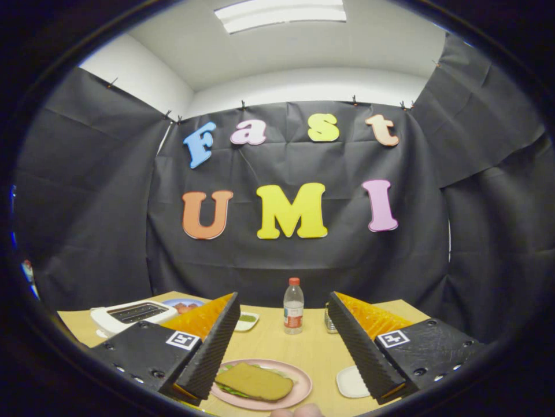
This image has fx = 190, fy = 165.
Query: distance from camera to the point at <185, 302>?
Result: 670 millimetres
Query: Let me know the depth of the spot at <170, 213>.
Result: 978 millimetres
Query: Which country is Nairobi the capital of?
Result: Nairobi is the capital of Kenya.
Query: The small white dish at <248, 320> or the spot at <425, 185>: which one is nearer the camera?
Result: the small white dish at <248, 320>
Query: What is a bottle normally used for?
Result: A bottle is normally used for holding and pouring liquids.
Query: Can you estimate how far the spot at <151, 196> is from the point at <185, 302>?
Result: 736 millimetres
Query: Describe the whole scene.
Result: A fisheye view shows a black gripper with orange inner surfaces reaching over a pale wooden table. On the table are a pink plate of food, a red-capped bottle and some small dishes. Black fabric hangs behind it, decorated with large colourful letters, and a bright light is on the ceiling.
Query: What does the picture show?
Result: It shows a two-jawed gripper over a wooden table with food and a bottle, in front of a dark curtain with colourful letters.
